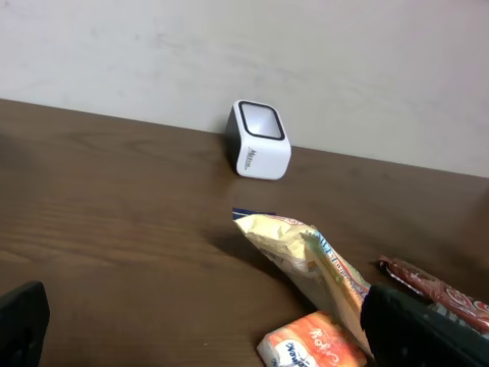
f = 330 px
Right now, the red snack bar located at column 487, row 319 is 42.6 cm from the gripper tips.
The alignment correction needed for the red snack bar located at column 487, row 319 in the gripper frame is 31.3 cm to the right and 22.0 cm down.
